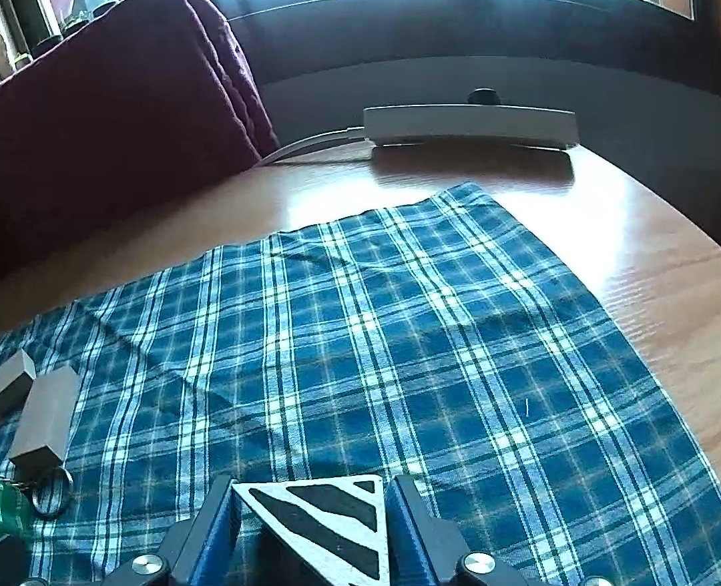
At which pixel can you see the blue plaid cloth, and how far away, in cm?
(380, 344), 17.8 cm

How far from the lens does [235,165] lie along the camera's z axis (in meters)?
0.416

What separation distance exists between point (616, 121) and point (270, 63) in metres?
0.649

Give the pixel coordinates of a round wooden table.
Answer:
(714,324)

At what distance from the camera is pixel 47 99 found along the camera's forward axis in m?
0.345

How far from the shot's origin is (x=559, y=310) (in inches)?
7.07

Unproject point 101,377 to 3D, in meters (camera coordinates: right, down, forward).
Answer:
(-0.145, 0.042, 0.192)

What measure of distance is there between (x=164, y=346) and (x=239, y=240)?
0.104 meters

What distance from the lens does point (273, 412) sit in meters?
0.157

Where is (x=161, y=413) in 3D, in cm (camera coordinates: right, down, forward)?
(-9.1, 5.3, 16.5)

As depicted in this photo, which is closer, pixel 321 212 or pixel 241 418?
pixel 241 418

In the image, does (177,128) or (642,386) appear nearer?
(642,386)

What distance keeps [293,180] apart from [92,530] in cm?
31.2

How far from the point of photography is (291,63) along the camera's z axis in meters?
0.570

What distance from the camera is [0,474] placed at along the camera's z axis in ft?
0.463

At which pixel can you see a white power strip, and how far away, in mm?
(467, 123), 343 mm

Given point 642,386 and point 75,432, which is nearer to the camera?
point 642,386

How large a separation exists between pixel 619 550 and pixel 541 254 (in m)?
0.161

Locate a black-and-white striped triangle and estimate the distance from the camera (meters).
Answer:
(334,524), 0.097 meters

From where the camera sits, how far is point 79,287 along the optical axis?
0.282 meters

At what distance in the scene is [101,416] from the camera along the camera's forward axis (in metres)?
0.169
